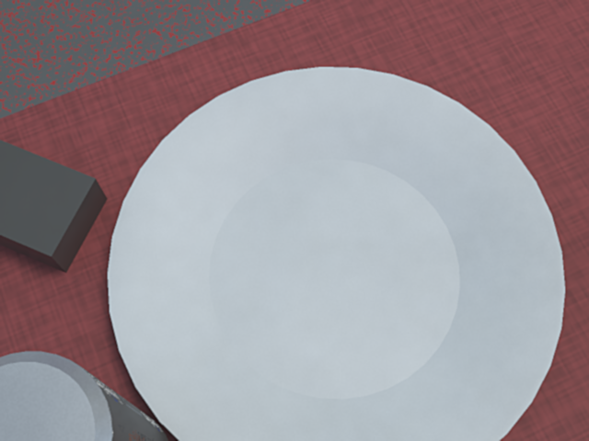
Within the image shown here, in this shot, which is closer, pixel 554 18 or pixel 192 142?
pixel 192 142

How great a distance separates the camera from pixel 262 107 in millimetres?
405

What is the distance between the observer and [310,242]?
39.1 cm

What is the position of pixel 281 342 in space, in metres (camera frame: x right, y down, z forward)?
(-0.006, 0.057, 0.373)

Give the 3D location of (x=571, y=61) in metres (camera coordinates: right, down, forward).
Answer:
(0.151, -0.087, 0.432)

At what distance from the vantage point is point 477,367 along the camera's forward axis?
0.361m

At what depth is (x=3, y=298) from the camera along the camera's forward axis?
385mm

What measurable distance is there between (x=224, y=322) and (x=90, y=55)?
1.233m

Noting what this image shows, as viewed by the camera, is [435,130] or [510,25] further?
[510,25]

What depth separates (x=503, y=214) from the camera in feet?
1.265

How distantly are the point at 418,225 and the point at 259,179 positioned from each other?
8.3 centimetres

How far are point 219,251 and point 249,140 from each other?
5.9cm

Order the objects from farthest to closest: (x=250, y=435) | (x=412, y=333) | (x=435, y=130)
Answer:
(x=435, y=130) → (x=412, y=333) → (x=250, y=435)

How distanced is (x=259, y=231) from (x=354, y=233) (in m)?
0.047

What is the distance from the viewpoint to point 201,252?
38.7 cm

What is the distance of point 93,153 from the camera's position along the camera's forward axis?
16.26 inches

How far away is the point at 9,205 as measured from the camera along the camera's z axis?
1.231ft
